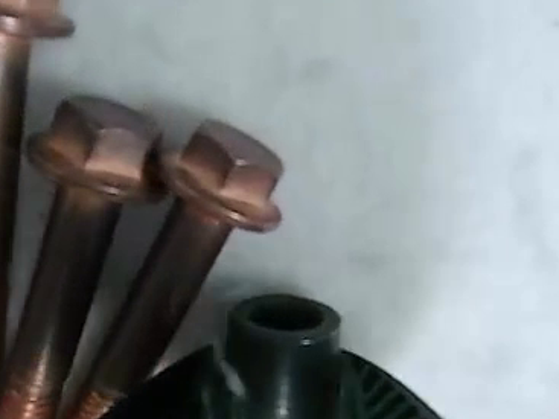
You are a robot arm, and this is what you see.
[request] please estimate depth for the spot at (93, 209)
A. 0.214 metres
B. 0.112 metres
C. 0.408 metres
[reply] B
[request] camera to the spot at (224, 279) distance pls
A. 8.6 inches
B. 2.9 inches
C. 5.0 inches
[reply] C
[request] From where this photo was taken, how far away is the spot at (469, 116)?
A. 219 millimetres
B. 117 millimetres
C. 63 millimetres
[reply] B
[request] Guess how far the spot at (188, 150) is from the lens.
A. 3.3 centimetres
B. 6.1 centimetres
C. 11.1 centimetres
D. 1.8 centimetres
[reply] C
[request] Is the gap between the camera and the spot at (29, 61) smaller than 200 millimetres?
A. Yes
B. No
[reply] A
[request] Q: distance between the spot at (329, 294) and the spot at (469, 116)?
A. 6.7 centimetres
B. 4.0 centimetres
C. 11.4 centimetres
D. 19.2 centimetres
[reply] B
